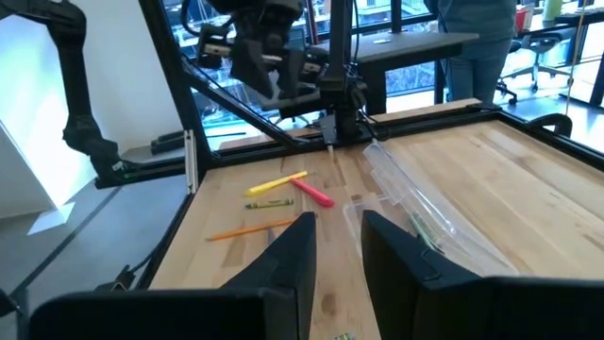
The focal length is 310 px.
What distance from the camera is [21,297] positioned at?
1.711 metres

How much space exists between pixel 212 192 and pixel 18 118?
8.931 feet

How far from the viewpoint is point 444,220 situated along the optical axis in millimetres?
457

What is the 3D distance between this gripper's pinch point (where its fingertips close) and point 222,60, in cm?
36.5

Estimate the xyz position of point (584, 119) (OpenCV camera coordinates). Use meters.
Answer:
(2.240, -0.417, 2.473)

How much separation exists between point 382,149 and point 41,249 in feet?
8.362

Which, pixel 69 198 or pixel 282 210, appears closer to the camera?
pixel 282 210

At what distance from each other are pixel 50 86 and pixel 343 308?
3423 mm

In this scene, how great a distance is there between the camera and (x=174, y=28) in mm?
618

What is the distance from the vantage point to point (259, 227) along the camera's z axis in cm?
51.2

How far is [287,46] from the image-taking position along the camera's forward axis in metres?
0.425

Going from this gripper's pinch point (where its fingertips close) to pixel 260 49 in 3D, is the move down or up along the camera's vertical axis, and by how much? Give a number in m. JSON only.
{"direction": "up", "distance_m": 0.173}

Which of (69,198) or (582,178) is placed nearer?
(582,178)

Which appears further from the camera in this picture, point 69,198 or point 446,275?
point 69,198

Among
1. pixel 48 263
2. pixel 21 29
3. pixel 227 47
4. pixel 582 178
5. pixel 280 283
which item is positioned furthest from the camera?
pixel 21 29

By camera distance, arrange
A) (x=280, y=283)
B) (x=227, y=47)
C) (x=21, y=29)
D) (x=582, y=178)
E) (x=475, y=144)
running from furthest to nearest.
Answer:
1. (x=21, y=29)
2. (x=475, y=144)
3. (x=582, y=178)
4. (x=227, y=47)
5. (x=280, y=283)

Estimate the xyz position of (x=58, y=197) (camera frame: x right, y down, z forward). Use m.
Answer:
(-2.162, 0.234, 2.636)

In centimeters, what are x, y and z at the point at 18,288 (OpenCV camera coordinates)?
(-169.9, 68.8, 178.7)

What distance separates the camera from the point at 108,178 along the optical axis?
2.469ft

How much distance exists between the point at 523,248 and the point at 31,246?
9.478 feet

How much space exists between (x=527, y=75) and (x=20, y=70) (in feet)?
15.849

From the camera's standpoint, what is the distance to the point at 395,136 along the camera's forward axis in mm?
754

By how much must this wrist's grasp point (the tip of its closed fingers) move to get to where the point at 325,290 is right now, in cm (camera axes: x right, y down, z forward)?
(1.0, 12.9, 26.9)

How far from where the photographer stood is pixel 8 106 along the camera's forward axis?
7.578ft

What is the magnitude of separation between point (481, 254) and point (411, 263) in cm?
38.7

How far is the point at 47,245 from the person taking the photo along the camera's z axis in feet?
7.058

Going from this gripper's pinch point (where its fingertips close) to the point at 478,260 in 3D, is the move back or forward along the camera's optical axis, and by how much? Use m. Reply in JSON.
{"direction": "forward", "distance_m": 0.271}
